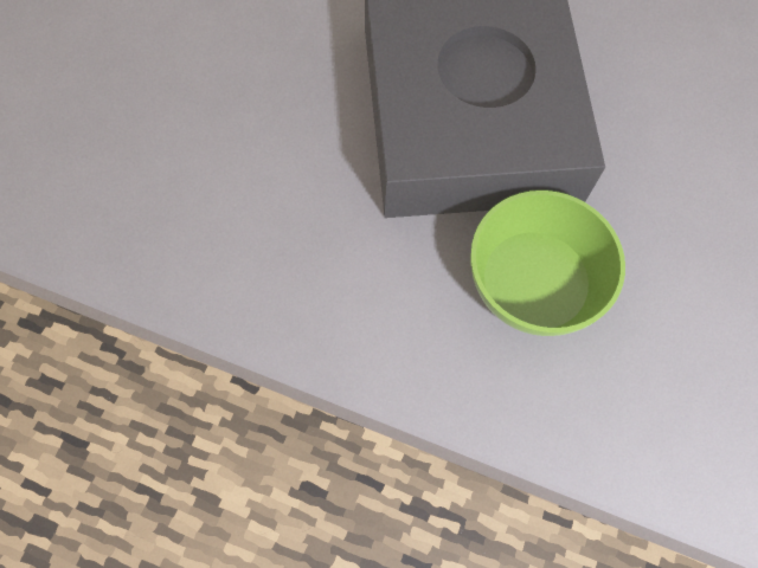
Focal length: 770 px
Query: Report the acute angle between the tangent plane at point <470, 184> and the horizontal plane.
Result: Roughly 90 deg
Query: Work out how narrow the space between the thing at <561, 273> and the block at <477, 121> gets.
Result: Roughly 0.5 cm
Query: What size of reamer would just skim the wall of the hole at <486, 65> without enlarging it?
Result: Roughly 4.5 cm
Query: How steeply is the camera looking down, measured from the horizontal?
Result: Roughly 69 deg
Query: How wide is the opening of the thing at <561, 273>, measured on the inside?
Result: Roughly 6.1 cm
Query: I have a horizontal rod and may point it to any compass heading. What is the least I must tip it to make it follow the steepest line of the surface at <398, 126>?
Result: Roughly 0 deg
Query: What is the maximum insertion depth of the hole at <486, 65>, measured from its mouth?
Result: Roughly 0.7 cm
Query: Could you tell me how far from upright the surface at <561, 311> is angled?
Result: Roughly 90 deg
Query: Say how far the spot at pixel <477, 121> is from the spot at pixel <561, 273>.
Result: Roughly 7.8 cm
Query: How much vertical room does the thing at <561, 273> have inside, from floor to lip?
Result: Roughly 2.3 cm
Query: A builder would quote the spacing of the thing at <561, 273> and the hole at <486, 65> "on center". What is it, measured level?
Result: Roughly 9.3 cm
